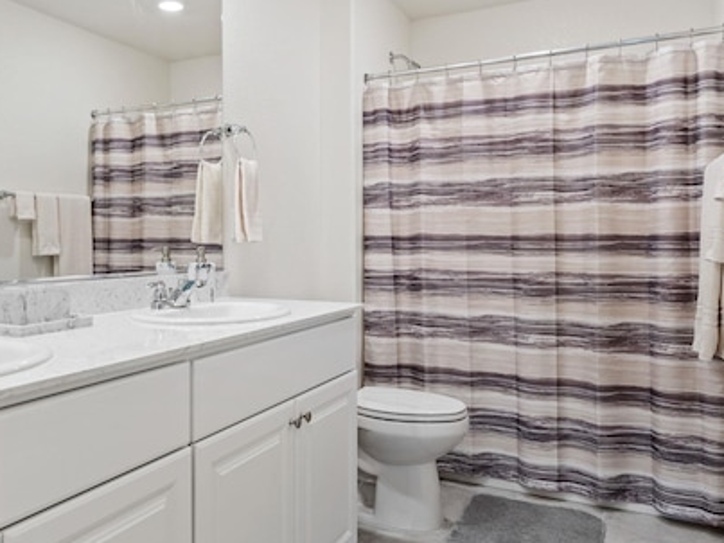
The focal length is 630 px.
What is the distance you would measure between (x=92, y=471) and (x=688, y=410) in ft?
7.49

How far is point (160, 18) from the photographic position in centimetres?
199

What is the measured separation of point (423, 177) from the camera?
2.89 meters

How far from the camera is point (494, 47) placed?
3377 millimetres

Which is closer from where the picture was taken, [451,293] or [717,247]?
[717,247]

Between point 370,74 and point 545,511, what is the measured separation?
203 centimetres

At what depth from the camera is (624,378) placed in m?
2.71

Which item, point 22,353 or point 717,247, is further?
point 717,247

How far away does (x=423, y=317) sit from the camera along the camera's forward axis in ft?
9.57

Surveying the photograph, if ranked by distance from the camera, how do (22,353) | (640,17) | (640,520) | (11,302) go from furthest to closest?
(640,17)
(640,520)
(11,302)
(22,353)

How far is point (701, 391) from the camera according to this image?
8.36 feet

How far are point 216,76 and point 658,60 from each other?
1.69 m

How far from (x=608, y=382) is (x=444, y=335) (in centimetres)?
67

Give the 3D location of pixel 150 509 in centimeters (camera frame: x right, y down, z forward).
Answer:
(-41, 46, 117)

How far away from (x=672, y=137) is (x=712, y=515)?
4.61 feet

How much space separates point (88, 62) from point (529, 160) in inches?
71.2

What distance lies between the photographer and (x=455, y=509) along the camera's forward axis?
2.63 metres

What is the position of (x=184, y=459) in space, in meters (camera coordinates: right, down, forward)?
(-0.37, 0.39, 1.26)

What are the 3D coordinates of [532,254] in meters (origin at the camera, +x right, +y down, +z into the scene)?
(0.70, -0.07, 2.77)

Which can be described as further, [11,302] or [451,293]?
[451,293]

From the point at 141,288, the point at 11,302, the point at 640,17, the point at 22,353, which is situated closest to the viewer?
the point at 22,353

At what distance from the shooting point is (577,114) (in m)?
2.71

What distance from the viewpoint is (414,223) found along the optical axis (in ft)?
9.55
